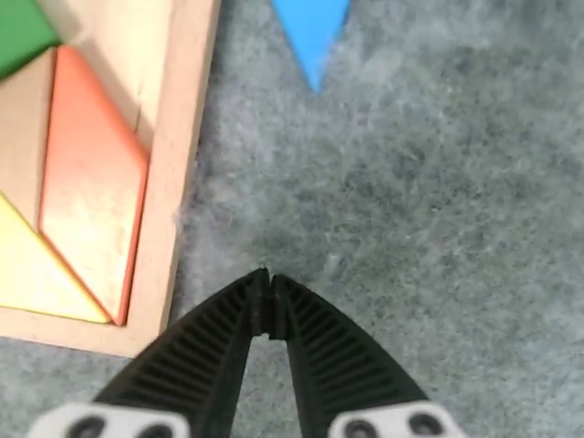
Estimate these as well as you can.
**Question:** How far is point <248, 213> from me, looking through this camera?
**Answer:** 12.2 cm.

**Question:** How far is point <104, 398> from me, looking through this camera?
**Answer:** 7.7 cm.

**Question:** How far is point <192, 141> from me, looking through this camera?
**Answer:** 11.0 cm.

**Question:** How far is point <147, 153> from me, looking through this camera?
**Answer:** 11.1 cm.

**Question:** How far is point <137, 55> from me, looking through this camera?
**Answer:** 11.0 cm.

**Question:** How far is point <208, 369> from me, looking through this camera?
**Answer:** 8.7 cm.

